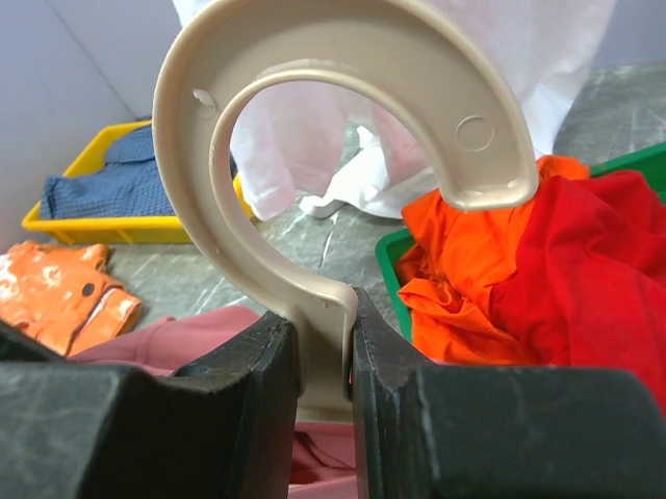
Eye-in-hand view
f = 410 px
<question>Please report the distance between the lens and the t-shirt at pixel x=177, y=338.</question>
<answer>approx. 30.8 cm</answer>
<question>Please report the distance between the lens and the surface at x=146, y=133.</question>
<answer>approx. 70.5 cm</answer>
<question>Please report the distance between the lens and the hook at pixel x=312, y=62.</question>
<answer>approx. 7.5 cm</answer>
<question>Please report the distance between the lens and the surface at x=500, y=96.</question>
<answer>approx. 6.9 cm</answer>
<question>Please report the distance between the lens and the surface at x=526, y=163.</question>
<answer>approx. 7.5 cm</answer>
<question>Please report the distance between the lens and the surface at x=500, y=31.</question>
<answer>approx. 40.3 cm</answer>
